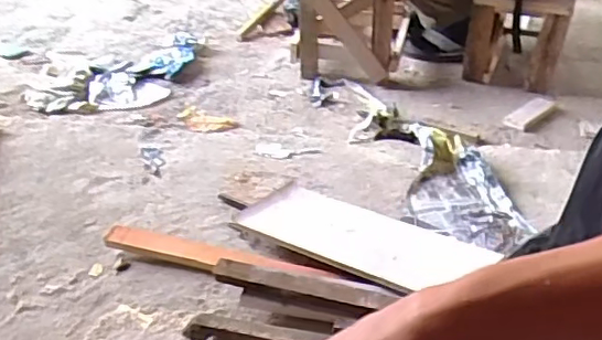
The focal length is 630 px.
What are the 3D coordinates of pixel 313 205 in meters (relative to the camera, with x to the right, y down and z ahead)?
(0.021, 0.060, 1.059)

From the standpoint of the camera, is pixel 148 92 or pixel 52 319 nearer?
pixel 52 319

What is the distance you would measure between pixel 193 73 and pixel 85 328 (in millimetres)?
861

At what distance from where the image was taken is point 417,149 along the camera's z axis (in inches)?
49.06

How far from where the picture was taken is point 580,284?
31.3 cm

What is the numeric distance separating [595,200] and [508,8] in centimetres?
115.8

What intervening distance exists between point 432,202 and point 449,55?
72.4 centimetres

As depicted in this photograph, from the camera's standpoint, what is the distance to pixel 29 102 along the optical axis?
147.7 cm

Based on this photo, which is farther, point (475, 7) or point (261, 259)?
point (475, 7)

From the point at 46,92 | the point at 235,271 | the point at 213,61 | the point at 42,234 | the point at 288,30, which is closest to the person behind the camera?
the point at 235,271

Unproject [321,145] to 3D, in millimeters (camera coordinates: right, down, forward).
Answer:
(41, -50, 1274)

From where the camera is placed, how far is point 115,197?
112.8 centimetres

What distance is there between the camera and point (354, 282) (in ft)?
2.885

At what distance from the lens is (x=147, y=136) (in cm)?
131.1

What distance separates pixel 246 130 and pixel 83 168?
34.3 cm

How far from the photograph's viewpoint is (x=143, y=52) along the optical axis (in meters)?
1.718

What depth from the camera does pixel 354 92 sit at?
1.544m

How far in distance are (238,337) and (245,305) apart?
69 millimetres

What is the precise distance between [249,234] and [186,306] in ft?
0.551

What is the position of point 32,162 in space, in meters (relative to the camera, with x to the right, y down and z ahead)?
(-0.514, -0.014, 1.212)

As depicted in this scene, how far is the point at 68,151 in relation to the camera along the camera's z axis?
4.075 feet

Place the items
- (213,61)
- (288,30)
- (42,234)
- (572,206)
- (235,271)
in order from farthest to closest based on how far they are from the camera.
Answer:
(288,30), (213,61), (42,234), (235,271), (572,206)

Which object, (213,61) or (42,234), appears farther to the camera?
(213,61)
